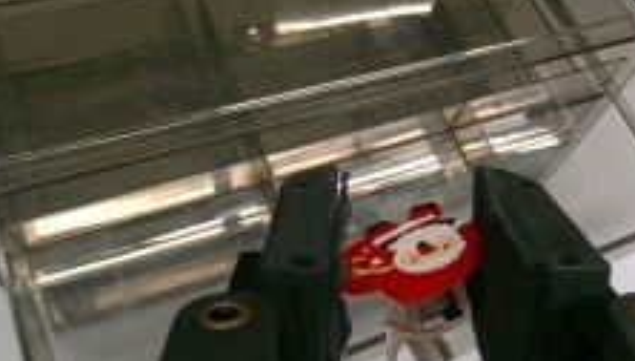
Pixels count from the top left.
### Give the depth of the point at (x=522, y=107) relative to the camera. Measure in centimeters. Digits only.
23

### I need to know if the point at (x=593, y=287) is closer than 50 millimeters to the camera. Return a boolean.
False

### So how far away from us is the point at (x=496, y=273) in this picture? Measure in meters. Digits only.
0.09

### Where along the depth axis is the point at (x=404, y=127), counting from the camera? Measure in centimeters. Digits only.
21

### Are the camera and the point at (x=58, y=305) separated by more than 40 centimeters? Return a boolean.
False

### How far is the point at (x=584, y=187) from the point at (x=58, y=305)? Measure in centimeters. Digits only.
24

